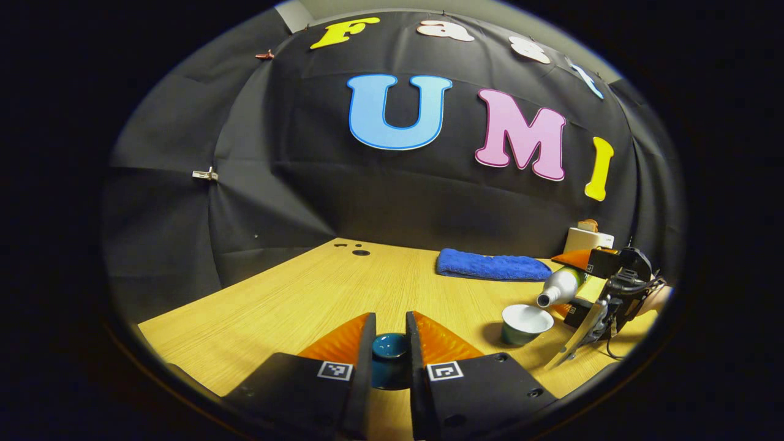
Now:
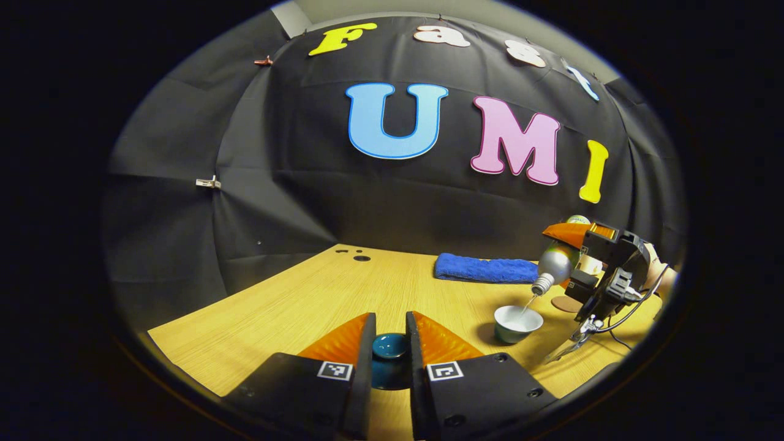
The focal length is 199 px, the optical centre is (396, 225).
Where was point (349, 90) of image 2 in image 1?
[350, 82]
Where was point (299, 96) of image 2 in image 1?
[300, 87]
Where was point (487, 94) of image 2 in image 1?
[492, 86]
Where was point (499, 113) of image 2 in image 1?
[504, 105]
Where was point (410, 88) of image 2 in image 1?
[413, 79]
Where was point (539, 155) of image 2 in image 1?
[545, 150]
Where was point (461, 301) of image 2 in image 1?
[464, 298]
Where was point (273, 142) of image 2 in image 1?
[272, 133]
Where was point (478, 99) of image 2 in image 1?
[482, 92]
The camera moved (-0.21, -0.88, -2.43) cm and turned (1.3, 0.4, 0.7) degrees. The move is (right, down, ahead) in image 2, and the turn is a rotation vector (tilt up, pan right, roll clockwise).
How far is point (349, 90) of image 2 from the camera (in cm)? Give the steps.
Same point in image 1: (350, 82)
Lens distortion: too large to triangulate
Depth by eye ≈ 53.0 cm
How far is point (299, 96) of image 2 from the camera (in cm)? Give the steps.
Same point in image 1: (300, 87)
Lens distortion: too large to triangulate
Depth by eye ≈ 52.6 cm
